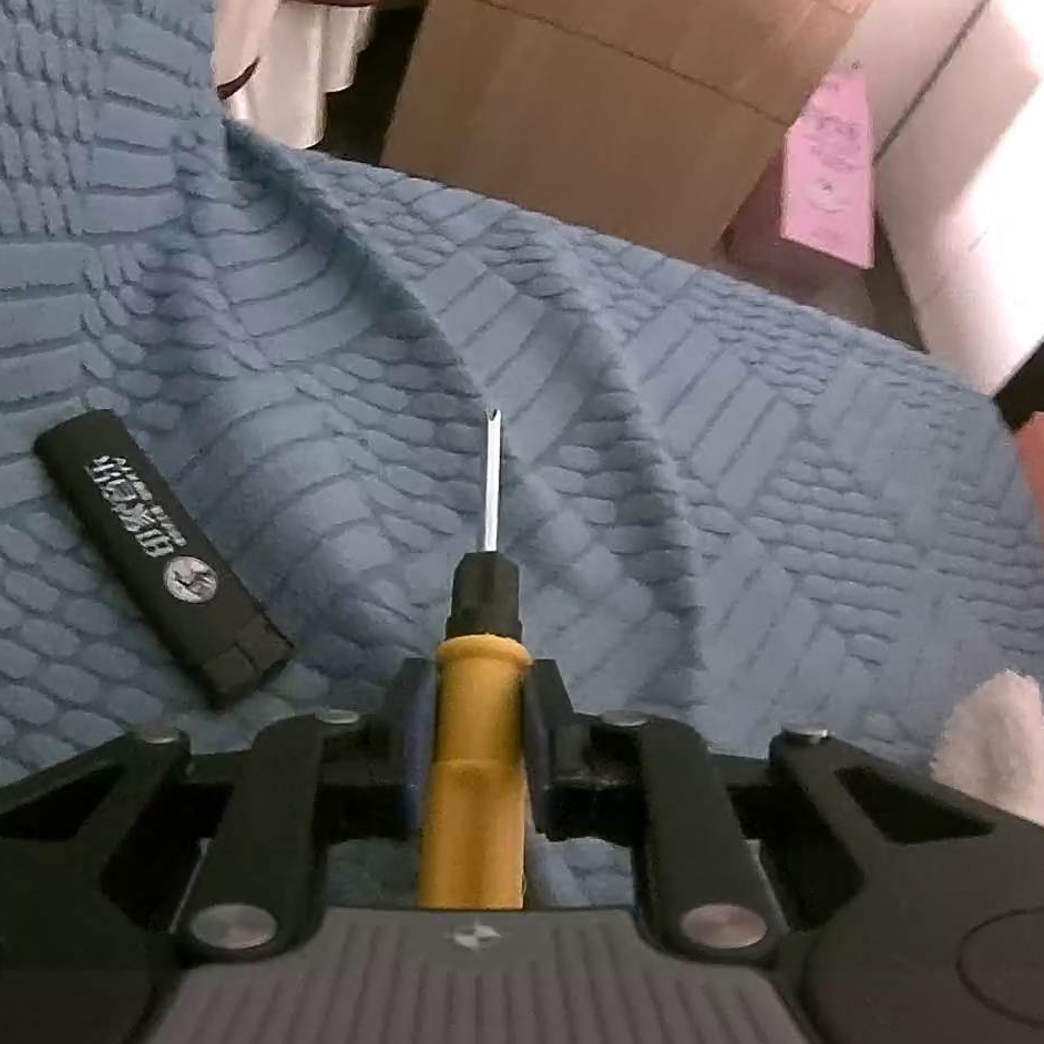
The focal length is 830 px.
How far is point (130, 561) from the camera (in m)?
0.176
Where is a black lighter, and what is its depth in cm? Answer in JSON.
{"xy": [162, 556], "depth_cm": 17.9}
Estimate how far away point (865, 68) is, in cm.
110.7
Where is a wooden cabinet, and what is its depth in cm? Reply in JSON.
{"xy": [627, 45], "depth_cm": 76.1}
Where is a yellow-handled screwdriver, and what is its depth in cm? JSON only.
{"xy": [476, 743], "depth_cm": 12.6}
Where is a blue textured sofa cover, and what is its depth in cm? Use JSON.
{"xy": [758, 478], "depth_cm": 26.5}
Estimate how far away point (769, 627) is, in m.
0.230
